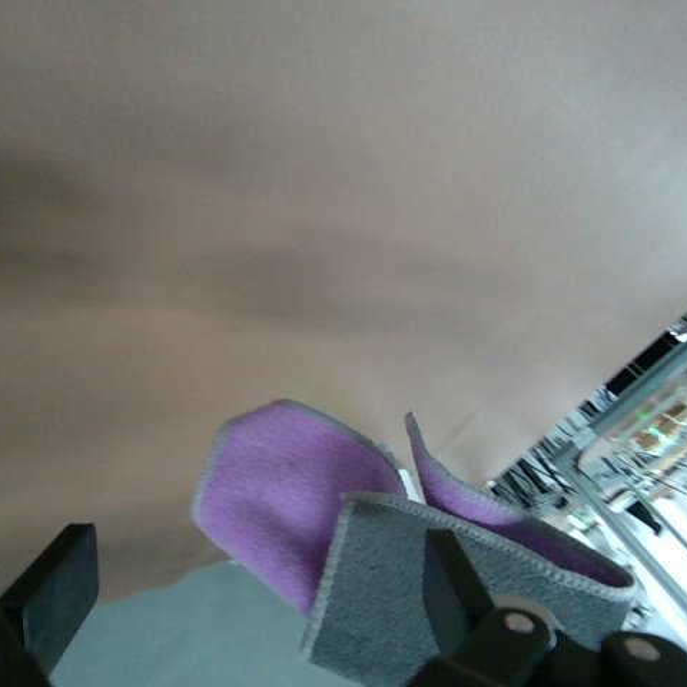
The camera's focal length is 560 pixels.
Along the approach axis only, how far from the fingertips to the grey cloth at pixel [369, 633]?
6.4 cm.
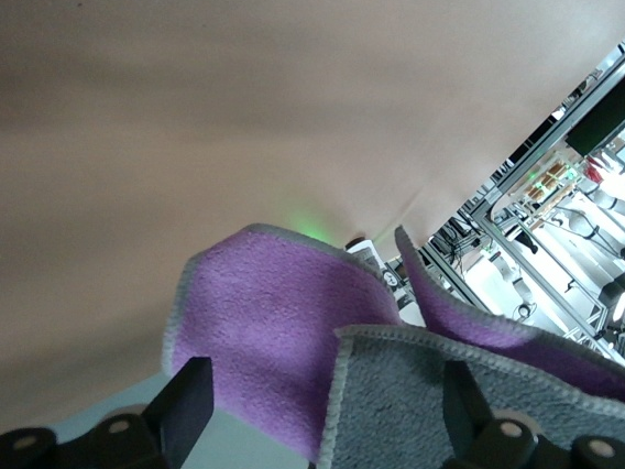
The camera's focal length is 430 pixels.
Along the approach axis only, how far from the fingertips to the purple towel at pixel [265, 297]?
2.5 cm.
